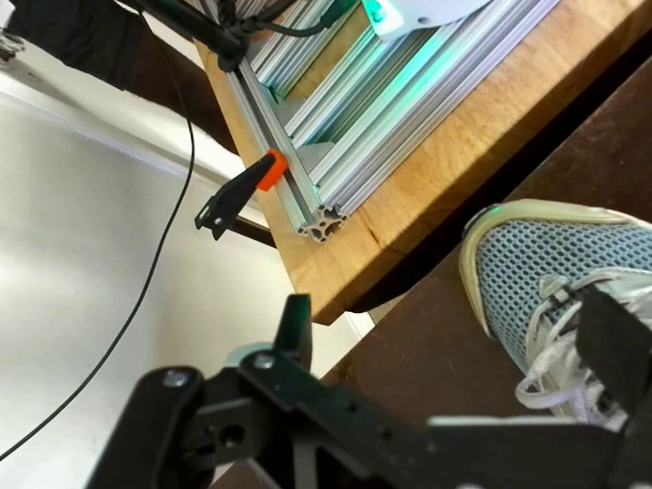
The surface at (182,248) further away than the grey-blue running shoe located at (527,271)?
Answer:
yep
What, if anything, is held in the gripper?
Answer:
Nothing
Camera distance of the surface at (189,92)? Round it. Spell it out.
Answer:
one hundred twenty-one centimetres
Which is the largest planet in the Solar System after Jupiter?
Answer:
Saturn
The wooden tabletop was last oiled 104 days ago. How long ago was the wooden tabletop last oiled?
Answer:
The wooden tabletop was last oiled 104 days ago.
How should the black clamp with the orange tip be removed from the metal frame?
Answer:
Squeeze its handles, then lift it off
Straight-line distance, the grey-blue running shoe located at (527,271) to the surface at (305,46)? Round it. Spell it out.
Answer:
thirty-nine centimetres
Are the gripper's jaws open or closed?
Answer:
The gripper's jaws are open.
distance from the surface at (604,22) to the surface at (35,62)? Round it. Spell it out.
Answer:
one hundred twenty-seven centimetres
